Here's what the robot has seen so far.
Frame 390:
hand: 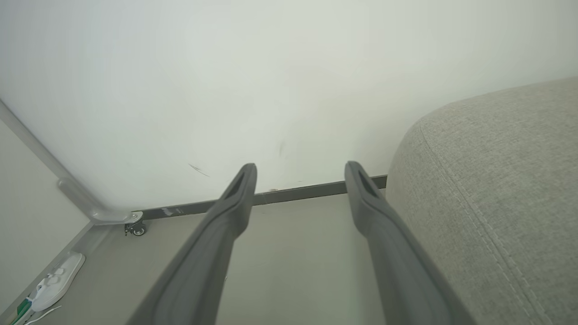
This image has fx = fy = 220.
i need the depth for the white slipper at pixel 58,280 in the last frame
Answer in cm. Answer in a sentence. Looking through the camera, the white slipper at pixel 58,280 in the last frame is about 63.0 cm away.
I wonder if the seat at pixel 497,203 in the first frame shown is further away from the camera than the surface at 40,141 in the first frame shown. no
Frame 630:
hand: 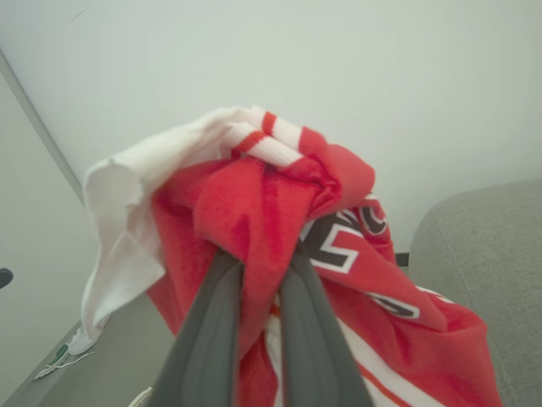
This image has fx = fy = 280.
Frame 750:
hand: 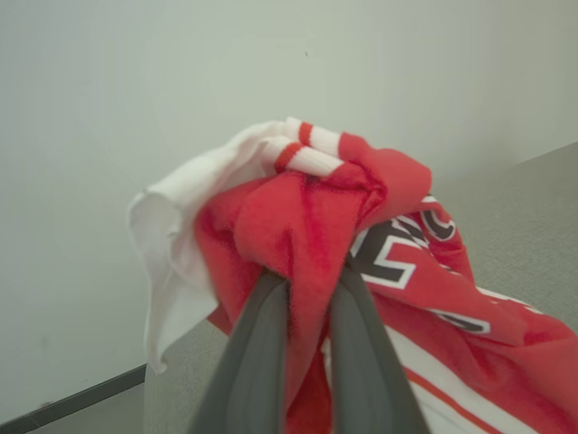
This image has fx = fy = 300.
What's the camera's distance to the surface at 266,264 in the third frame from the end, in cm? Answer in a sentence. The estimated depth of the surface at 266,264 in the third frame from the end from the camera is 54.7 cm.
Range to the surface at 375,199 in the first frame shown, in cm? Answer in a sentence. The image puts the surface at 375,199 in the first frame shown at a depth of 8.6 cm.
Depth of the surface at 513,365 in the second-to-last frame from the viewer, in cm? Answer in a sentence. The estimated depth of the surface at 513,365 in the second-to-last frame from the camera is 23.8 cm.
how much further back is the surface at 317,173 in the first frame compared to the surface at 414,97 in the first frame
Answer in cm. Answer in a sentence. Along the optical axis, the surface at 317,173 in the first frame lies beyond the surface at 414,97 in the first frame by 15.0 cm.
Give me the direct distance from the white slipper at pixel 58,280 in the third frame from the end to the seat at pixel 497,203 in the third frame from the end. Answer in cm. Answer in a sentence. Between the white slipper at pixel 58,280 in the third frame from the end and the seat at pixel 497,203 in the third frame from the end, the distance is 101.6 cm.
